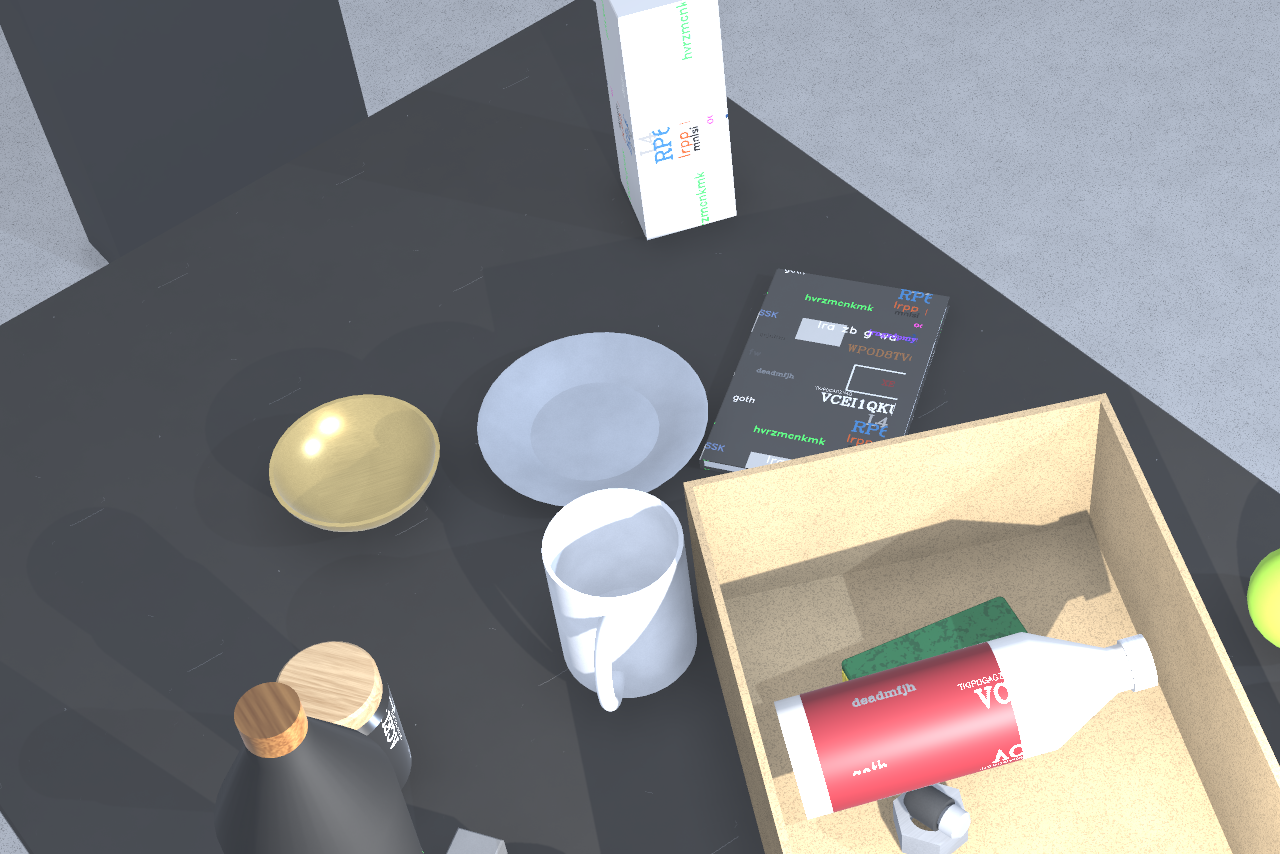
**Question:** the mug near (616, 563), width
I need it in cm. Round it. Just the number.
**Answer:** 8

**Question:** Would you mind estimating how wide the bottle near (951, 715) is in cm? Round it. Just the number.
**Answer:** 7

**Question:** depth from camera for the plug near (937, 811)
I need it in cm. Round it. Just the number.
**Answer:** 117

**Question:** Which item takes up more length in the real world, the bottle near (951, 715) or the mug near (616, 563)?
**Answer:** bottle

